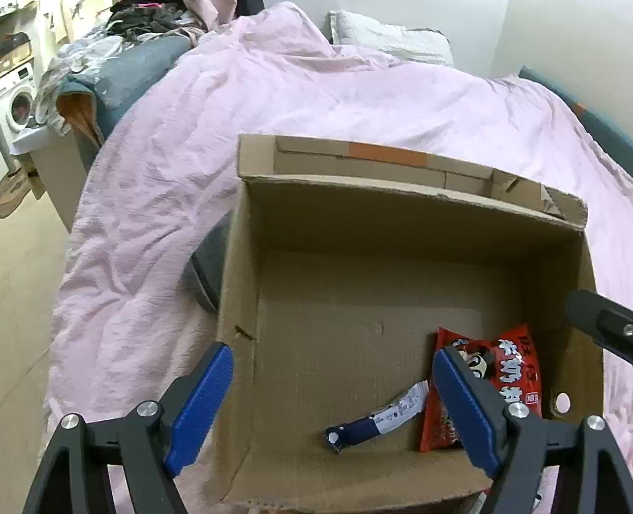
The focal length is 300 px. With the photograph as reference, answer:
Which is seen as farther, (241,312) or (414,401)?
(414,401)

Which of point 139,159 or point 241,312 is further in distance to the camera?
point 139,159

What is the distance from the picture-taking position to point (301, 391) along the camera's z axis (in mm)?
220

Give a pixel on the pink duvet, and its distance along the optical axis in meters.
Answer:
[330, 97], 0.663 meters

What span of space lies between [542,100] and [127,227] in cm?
124.0

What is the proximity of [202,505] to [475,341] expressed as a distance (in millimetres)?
256

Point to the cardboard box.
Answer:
(252, 297)

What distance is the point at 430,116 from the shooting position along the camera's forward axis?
2.017 ft

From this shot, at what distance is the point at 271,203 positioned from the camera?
191 millimetres

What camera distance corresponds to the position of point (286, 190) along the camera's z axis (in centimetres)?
17.6

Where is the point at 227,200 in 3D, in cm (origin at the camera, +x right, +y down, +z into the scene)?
(-11.7, -7.4, 38.0)

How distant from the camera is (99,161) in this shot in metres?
0.293

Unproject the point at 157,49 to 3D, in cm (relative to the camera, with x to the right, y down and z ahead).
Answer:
(-30.9, -39.8, 41.3)

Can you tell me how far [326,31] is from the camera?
115.3 cm

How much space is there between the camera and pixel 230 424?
5.76 inches

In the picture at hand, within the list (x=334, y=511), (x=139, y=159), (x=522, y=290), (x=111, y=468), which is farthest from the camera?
(x=139, y=159)

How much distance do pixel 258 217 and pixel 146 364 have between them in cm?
17.0

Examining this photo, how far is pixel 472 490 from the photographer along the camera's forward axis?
11.4 cm

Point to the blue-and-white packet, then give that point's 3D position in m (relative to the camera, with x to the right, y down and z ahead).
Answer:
[372,421], at (0.041, 0.124, 0.200)

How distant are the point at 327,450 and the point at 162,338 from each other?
0.177 metres
